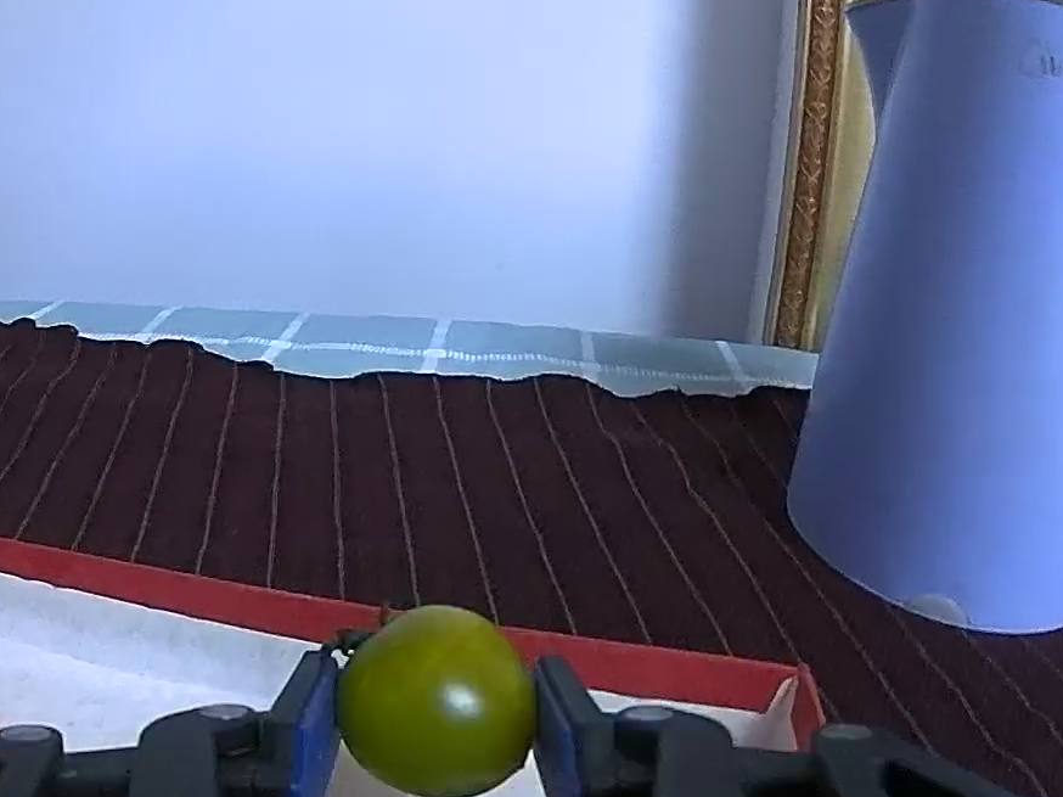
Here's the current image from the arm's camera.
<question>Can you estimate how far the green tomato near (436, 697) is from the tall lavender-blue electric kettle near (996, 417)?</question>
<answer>about 245 mm</answer>
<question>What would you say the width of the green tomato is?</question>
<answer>about 30 mm</answer>
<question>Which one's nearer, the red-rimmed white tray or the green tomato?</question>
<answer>the green tomato</answer>
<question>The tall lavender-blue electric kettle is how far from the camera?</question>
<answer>about 270 mm</answer>
